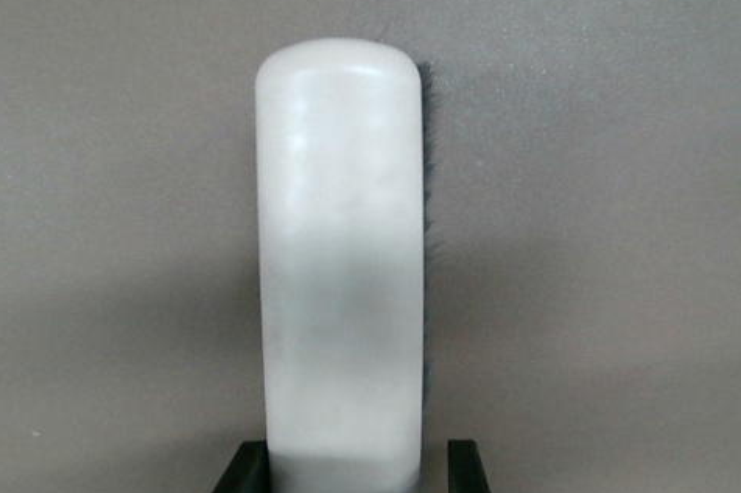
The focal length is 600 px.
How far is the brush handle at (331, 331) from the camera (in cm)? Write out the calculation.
Actual size ≈ 3.8 cm
Endpoints: (263, 331), (421, 331)
Size in the image = 421 - 263 = 158 px
Distance = focal length * actual size / size in the image = 600 * 3.8 / 158 = 14.4 cm
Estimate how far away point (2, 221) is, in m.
0.18
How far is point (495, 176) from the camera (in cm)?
17.0
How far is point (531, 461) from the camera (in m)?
0.18
